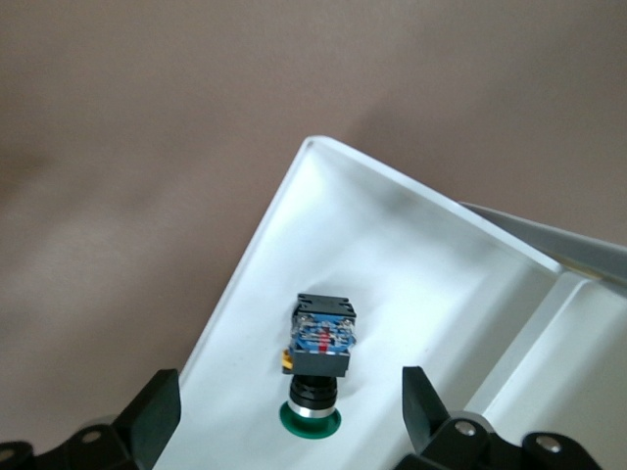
Please tell me the depth of the point at x=516, y=424 as seen from the camera. About 18.8 centimeters from the camera.
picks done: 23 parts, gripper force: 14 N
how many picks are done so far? 23 parts have been picked so far.
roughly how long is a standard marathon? About 42.2 km
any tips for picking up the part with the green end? Grip it gently around the dark body and avoid squeezing the clear section with the blue and red bits.
ok so the point at x=426, y=272 and the point at x=34, y=375, which one is further away from the camera in this shot Probably the point at x=34, y=375.
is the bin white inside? Yes, it's white
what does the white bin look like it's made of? Smooth plastic, by the look of it
Of the two, the point at x=548, y=443 and the point at x=480, y=364, which is closest to the camera? Pretty sure it's the point at x=548, y=443.
depth from camera for the green-capped dark button located at x=318, y=367 It's about 21.9 centimeters away.
